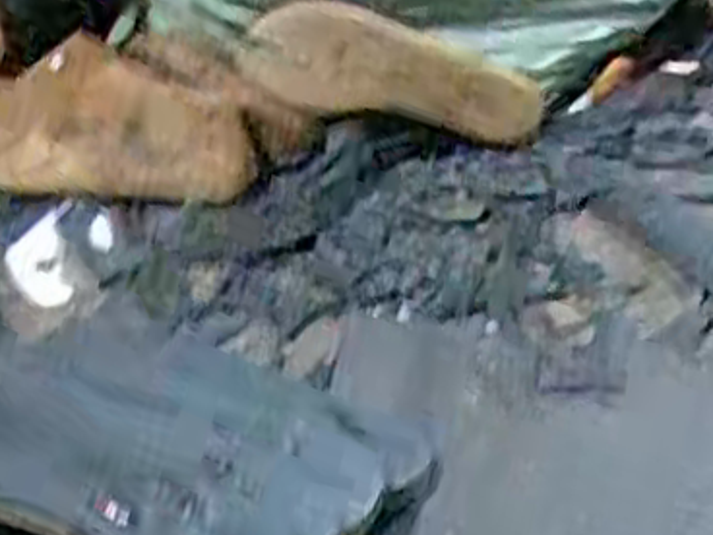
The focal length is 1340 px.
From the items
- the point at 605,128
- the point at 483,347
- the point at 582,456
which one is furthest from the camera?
the point at 605,128

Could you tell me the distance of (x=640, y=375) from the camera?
766mm

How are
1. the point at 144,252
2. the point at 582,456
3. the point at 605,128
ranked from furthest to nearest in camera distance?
the point at 605,128 → the point at 144,252 → the point at 582,456

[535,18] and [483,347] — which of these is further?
[535,18]

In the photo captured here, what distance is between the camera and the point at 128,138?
3.101ft

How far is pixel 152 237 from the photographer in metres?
0.926

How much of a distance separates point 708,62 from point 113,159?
0.516m

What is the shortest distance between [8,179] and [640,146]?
472mm

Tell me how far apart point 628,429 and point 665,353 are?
0.245 ft

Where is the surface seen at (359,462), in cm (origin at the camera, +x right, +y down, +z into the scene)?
(0.2, 10.5, 72.3)

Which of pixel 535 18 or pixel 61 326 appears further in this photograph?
pixel 535 18

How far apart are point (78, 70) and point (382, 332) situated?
12.24 inches

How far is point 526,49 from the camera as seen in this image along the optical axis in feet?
3.476

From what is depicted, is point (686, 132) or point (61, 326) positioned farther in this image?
point (686, 132)

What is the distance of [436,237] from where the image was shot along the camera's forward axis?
896 millimetres

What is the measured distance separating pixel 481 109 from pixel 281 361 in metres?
0.274

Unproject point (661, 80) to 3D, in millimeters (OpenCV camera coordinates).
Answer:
(252, -155, 1093)

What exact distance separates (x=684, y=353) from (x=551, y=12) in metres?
0.406

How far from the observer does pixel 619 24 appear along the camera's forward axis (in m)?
1.121

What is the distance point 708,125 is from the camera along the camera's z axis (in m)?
1.038

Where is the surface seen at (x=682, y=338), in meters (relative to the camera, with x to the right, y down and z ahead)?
(0.198, 0.043, 0.802)

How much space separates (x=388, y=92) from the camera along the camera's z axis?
96.5 centimetres

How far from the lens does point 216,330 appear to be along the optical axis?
0.865 m
